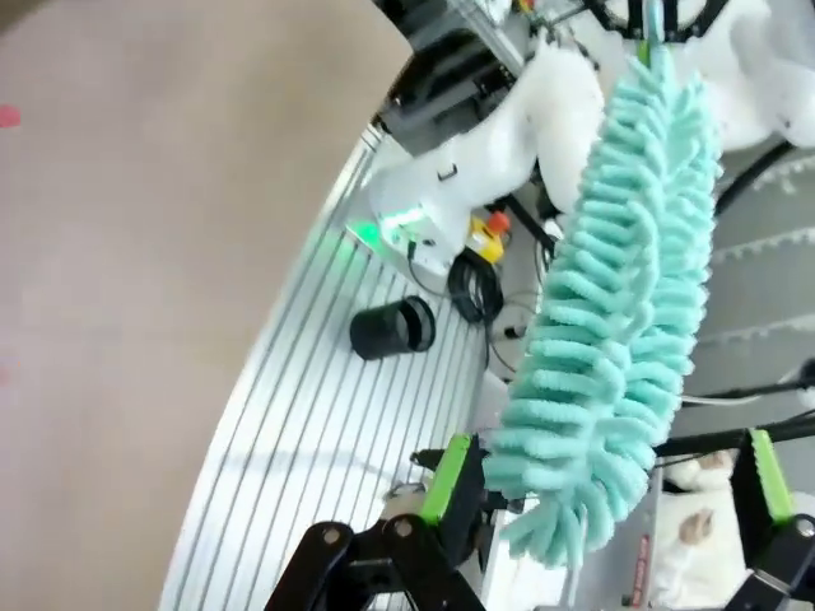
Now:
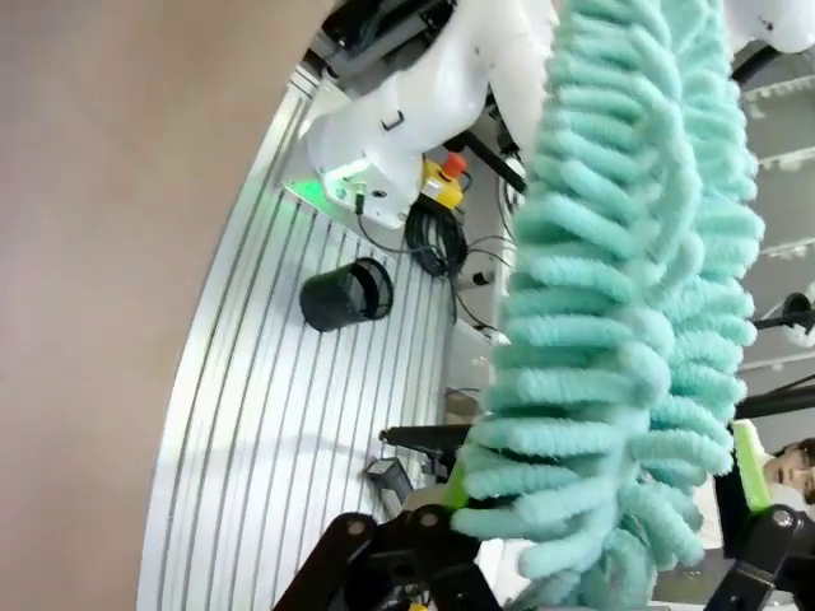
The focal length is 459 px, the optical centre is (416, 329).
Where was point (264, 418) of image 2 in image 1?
[305, 431]
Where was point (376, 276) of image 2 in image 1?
[420, 314]
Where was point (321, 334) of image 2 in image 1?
[365, 362]
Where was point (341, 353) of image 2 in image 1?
[381, 381]
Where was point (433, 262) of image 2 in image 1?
[471, 310]
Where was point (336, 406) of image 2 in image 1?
[371, 430]
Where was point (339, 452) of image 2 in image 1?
[369, 472]
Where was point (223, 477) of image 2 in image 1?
[262, 479]
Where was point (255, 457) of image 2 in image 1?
[292, 466]
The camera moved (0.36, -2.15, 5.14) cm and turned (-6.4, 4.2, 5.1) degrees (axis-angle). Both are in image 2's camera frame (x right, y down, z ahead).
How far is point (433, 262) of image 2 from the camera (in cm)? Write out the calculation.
In image 1: (471, 310)
Lens distortion: small
With the camera's turn undone = (471, 310) rotated by (6.4, -4.2, -5.1) degrees = (433, 255)
Parallax in y = 255 - 262 = -7 px, too small to triangulate
Depth ≈ 74.3 cm
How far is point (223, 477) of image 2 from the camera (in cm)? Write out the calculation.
In image 1: (262, 479)
Lens distortion: too large to triangulate
Depth ≈ 41.0 cm
